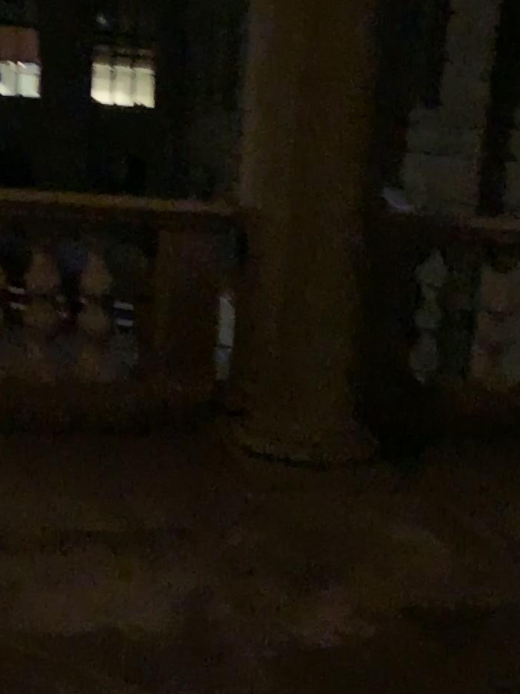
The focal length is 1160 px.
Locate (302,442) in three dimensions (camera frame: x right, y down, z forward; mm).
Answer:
(163, 364, 4439)

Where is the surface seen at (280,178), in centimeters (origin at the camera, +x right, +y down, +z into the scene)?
(8, -65, 452)

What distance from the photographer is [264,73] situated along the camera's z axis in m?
4.80

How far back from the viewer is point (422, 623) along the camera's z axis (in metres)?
3.22

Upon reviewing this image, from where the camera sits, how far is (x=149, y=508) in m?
3.99

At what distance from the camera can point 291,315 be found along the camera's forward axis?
174 inches

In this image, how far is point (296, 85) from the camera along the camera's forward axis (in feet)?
14.3

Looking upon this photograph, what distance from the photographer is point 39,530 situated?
3724 mm

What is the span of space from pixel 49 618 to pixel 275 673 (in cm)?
64

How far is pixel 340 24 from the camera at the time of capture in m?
4.10

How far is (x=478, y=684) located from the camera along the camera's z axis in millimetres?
2889

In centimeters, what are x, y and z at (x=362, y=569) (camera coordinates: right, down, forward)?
(32, 69, 360)

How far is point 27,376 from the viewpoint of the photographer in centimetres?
487
